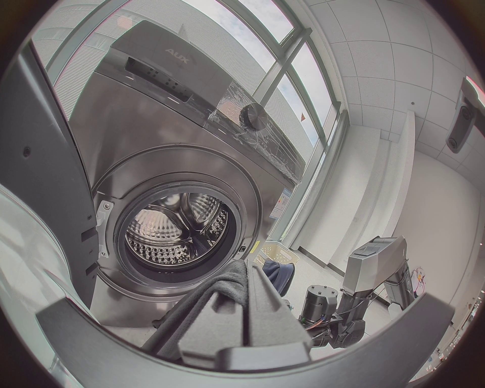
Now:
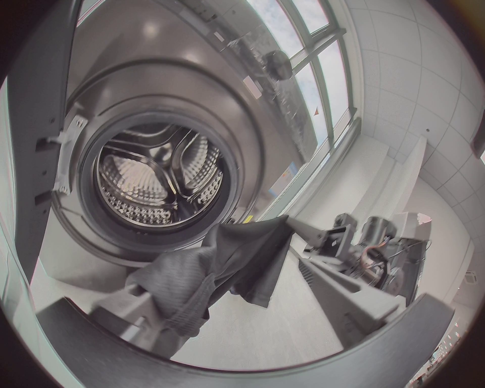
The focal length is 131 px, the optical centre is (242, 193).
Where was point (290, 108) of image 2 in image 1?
[271, 150]
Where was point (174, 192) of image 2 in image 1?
[188, 229]
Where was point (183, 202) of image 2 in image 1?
[197, 235]
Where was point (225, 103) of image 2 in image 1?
[217, 165]
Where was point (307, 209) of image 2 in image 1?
[314, 214]
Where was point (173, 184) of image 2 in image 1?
[185, 221]
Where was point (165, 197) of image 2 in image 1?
[180, 234]
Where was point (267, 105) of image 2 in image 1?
[252, 154]
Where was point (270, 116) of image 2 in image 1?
[255, 162]
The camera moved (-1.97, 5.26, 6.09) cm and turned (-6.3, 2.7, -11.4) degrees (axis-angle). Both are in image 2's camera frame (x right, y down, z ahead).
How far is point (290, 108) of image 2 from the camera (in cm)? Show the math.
In image 1: (271, 150)
Lens distortion: too large to triangulate
Depth: about 23.7 cm
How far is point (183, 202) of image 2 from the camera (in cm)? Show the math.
In image 1: (197, 235)
Lens distortion: small
Corrected for the turn = (197, 235) rotated by (6.3, -2.7, 11.4) degrees = (185, 210)
Disparity in y = 210 - 202 = 8 px, too small to triangulate
Depth: about 56.4 cm
